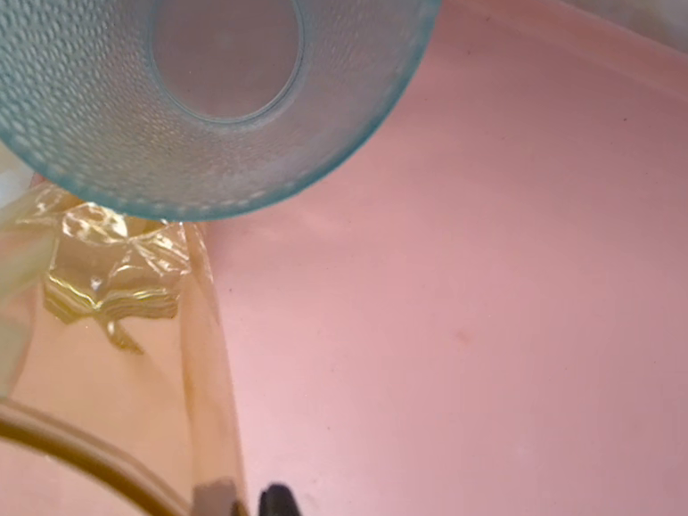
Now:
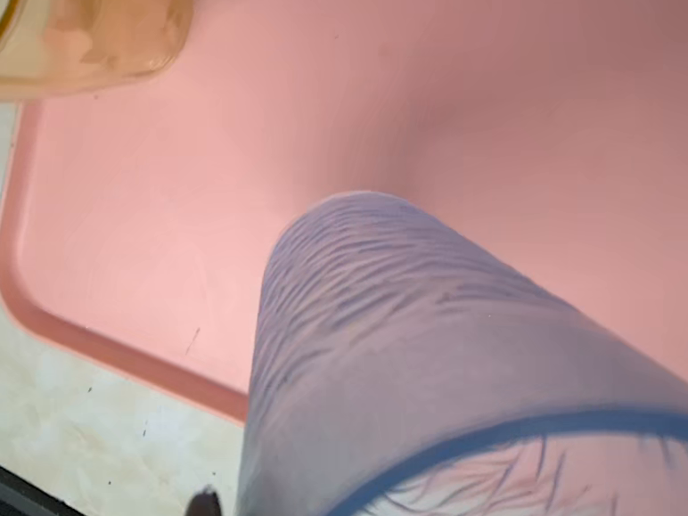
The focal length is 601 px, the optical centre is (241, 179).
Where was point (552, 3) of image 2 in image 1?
[646, 306]
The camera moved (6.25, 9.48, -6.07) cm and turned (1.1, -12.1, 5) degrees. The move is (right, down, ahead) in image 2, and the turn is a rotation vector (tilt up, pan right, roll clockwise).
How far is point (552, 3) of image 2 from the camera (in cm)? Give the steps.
In image 1: (646, 306)
Lens distortion: small, but non-square pixels can throw off triangulation
Estimated depth ~ 23.2 cm
